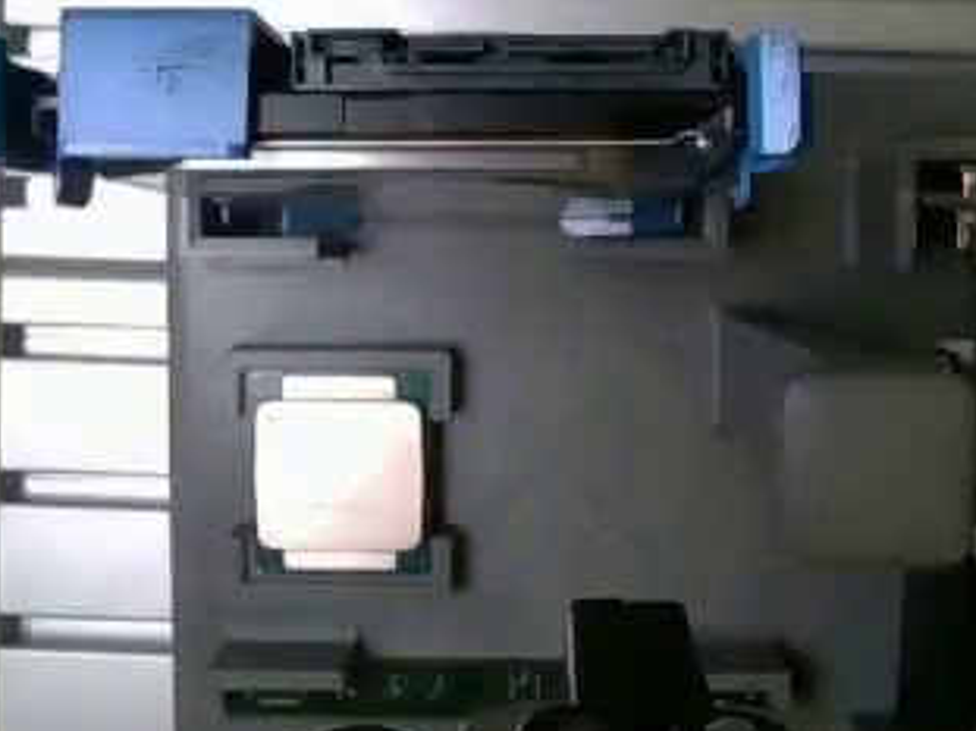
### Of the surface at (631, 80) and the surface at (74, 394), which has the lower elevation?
The surface at (74, 394) is lower.

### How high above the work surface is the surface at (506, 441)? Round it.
Its height is 0 in.

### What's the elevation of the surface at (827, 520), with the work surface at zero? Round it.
It's 5 in up.

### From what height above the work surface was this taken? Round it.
It's 13 in up.

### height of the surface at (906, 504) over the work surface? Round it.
It's 6 in up.

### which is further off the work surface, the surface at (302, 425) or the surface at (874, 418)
The surface at (874, 418) is higher.

